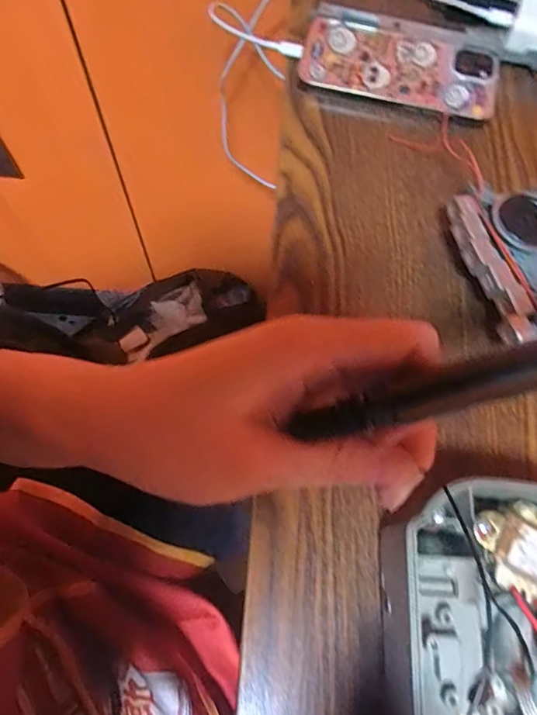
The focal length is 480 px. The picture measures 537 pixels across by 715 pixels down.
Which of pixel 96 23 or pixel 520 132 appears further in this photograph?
pixel 96 23

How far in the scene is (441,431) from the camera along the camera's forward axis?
267mm

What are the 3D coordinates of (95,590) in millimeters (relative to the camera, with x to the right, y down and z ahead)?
(-133, 180, 369)

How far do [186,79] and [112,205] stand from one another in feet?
1.581

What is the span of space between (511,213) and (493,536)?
186 mm

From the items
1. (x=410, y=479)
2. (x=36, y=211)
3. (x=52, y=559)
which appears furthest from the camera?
(x=36, y=211)

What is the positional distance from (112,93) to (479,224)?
1.330 feet

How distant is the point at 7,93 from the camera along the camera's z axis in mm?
596

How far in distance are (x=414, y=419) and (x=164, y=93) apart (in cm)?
50.7

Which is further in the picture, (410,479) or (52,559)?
(52,559)

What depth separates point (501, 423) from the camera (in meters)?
0.271

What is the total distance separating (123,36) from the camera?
442 mm

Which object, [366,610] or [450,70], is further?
[450,70]

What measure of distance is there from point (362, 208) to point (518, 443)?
175mm

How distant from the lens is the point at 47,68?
22.77 inches

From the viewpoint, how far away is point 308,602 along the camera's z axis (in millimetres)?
237

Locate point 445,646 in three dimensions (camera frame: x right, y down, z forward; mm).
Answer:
(72, 118, 195)

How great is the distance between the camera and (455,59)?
0.351m

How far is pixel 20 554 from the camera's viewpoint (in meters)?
0.367

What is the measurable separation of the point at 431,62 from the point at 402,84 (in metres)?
0.033

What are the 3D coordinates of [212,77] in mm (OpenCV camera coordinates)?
(-60, -298, 507)

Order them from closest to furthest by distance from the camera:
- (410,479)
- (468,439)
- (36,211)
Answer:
(410,479), (468,439), (36,211)

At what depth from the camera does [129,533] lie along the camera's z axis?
14.92 inches
